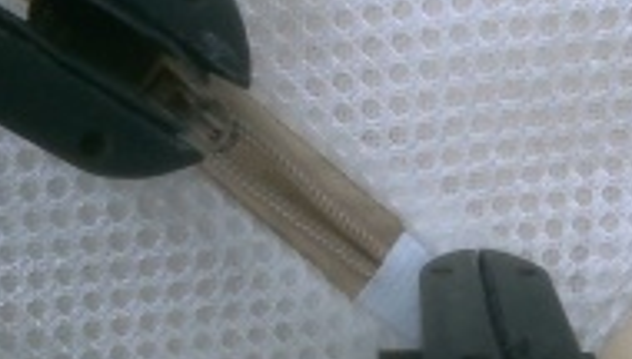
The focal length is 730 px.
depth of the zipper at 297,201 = 111 mm
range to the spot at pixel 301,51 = 114 mm
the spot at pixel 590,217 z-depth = 100 mm
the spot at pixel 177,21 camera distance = 79 mm
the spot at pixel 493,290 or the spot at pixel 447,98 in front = The spot at pixel 493,290
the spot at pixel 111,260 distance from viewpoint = 112 mm
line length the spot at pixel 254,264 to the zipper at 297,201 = 11 mm
